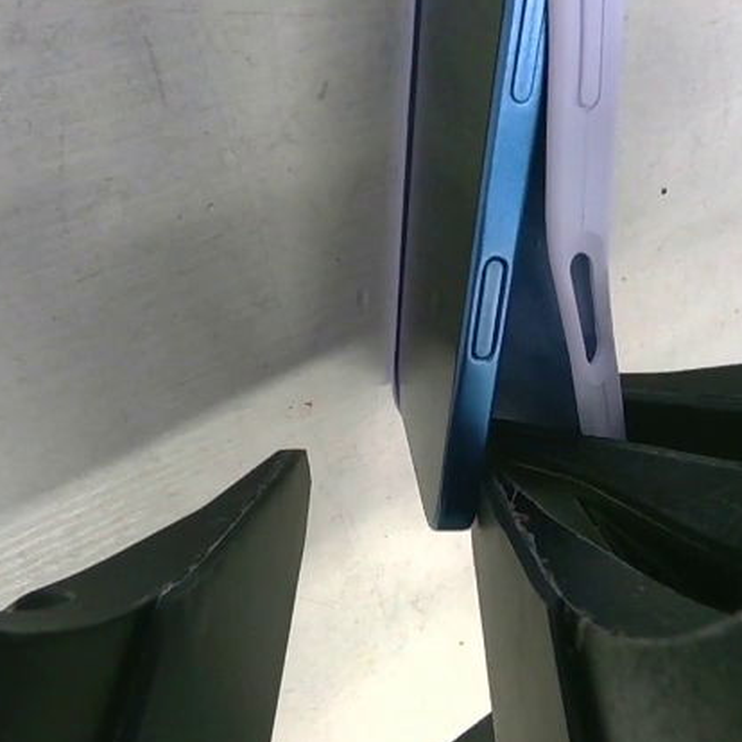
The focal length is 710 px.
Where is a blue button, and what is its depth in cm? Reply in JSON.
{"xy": [491, 289], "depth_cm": 11.5}
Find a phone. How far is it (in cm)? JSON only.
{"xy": [479, 29], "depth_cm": 10.8}
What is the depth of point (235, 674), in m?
0.09
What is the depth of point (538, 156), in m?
0.11
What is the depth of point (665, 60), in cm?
20.8
